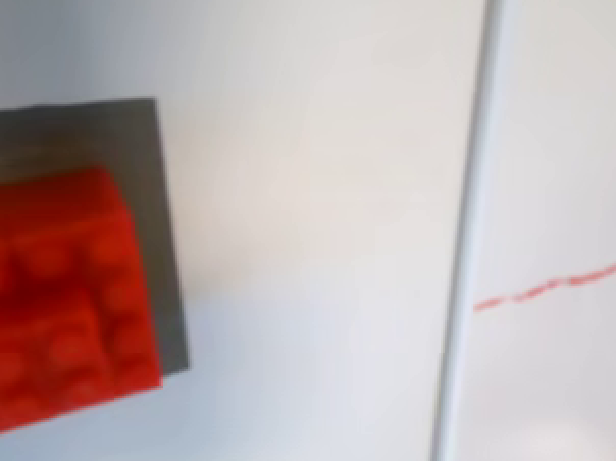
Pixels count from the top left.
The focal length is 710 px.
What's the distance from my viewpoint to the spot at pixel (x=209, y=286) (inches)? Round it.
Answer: 5 inches.
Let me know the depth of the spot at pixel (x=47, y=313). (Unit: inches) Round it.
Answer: 3 inches.
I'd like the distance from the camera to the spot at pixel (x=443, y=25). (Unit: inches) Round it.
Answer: 5 inches.
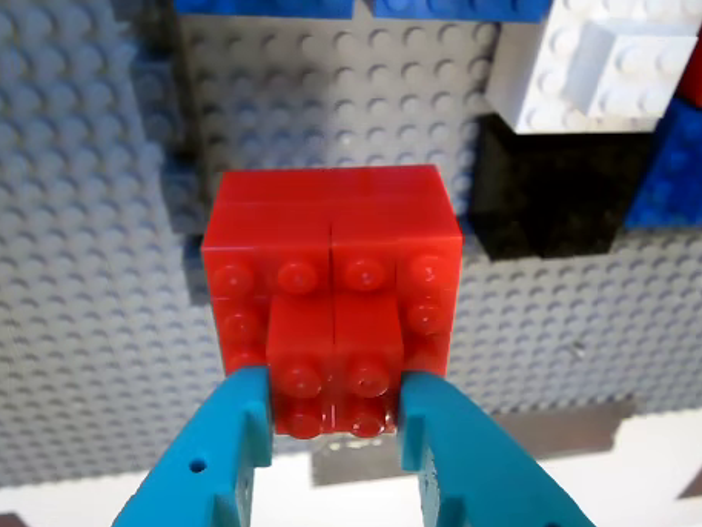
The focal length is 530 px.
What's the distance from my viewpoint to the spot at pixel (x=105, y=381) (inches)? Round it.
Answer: 7 inches.
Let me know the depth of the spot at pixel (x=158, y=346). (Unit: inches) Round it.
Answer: 6 inches.
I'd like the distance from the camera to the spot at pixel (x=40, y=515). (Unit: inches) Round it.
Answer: 9 inches.
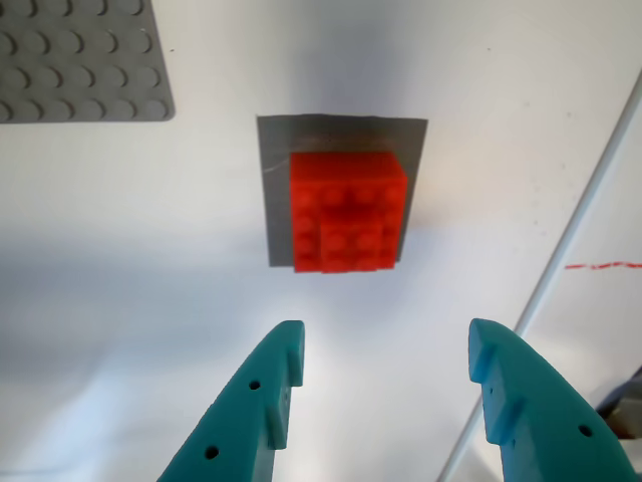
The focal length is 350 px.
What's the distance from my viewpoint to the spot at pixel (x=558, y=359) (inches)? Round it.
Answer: 7 inches.
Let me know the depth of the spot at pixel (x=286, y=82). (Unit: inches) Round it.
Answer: 3 inches.
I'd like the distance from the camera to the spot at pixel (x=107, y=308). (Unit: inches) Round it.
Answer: 5 inches.
